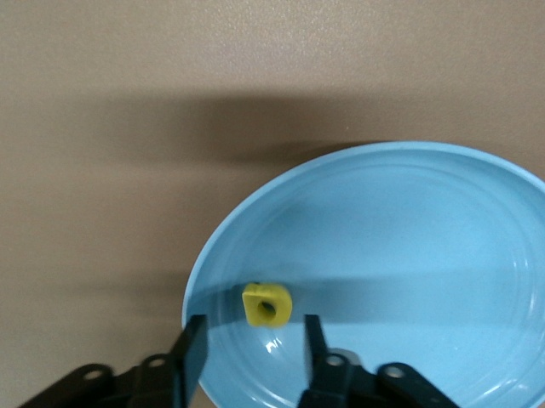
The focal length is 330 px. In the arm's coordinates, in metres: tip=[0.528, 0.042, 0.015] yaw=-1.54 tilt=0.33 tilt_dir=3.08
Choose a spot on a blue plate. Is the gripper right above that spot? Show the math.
Blue plate: at (410, 242)
Spot straight below the gripper: (255, 318)
Error right in the image ≈ 0.078 m
Error up in the image ≈ 0.040 m
Image right, in the arm's axes = (cos(yaw), sin(yaw)) = (cos(-1.54), sin(-1.54)) = (0.031, -1.000)
Image up, in the arm's axes = (-sin(yaw), cos(yaw)) = (1.000, 0.031)
Move = error right × image right + error up × image up = 0.078 × (0.031, -1.000) + 0.040 × (1.000, 0.031) = (0.042, -0.077) m
Goal = tip + move = (0.528, 0.042) + (0.042, -0.077) = (0.570, -0.035) m
Distance to move = √(0.042² + (-0.077)²) = 0.088 m
Lined up (within 0.02 m)? 0.088 ≥ 0.02, so no
